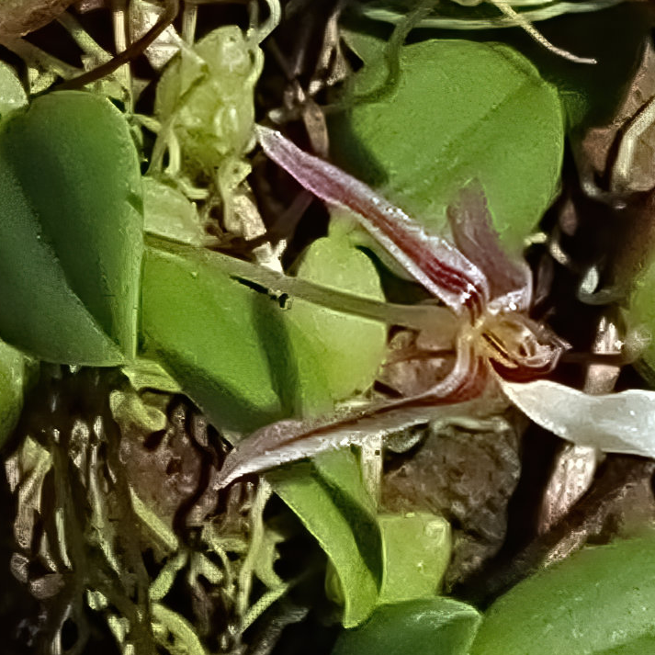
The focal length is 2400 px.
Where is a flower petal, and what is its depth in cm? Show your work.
Location: (365, 423)
Endpoints: (214, 479), (493, 381)
Apparent span = √((493 − 214)² + (479 − 381)²) = 296 px
True span ≈ 1.3 cm
Distance from the camera = focal length × true span / apparent span = 2400 × 1.3 / 296 = 10.5 cm
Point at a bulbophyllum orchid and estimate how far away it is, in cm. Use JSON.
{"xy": [480, 349], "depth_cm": 10.6}
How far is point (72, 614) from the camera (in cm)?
13.0
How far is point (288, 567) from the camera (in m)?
0.131
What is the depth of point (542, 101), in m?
0.128
